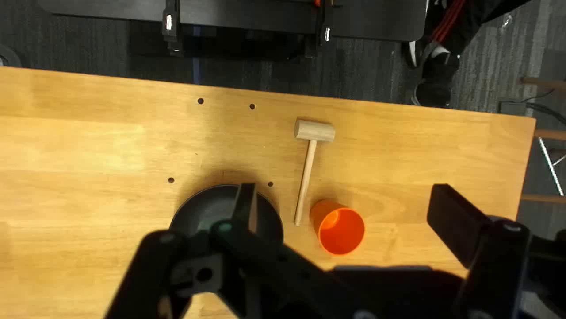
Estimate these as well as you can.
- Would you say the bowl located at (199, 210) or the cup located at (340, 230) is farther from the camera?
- The cup.
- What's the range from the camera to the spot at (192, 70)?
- 48.7 inches.
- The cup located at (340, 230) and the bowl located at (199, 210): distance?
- 10.0 inches.
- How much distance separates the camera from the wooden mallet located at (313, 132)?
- 20.9 inches.
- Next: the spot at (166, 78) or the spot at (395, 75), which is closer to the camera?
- The spot at (166, 78).
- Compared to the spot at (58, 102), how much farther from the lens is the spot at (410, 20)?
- 5.4 inches.
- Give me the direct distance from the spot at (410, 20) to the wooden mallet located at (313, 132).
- 11.7 inches.
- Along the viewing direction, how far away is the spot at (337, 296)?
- 2.9 inches.
